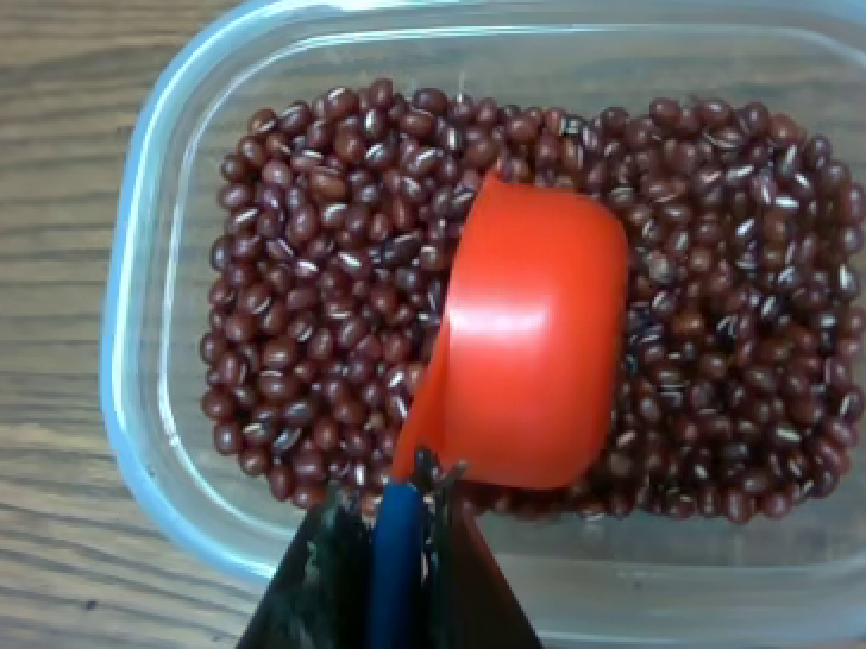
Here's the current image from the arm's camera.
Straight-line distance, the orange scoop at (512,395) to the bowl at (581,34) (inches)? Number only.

2.8

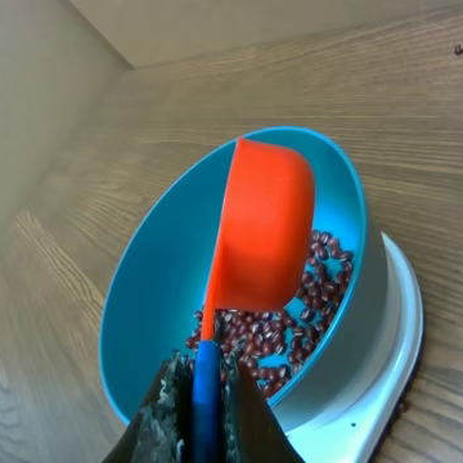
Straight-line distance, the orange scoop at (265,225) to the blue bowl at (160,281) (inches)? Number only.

6.6

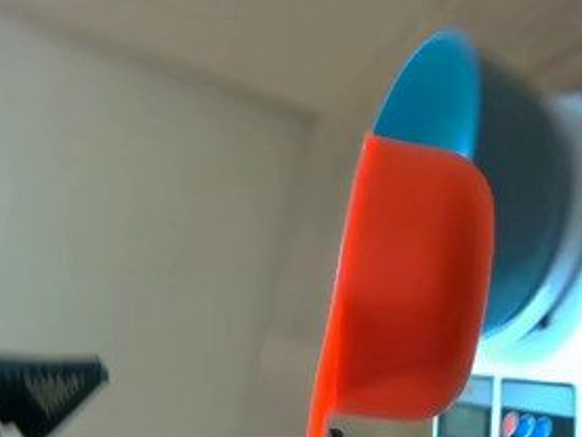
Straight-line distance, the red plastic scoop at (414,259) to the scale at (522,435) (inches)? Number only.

9.9

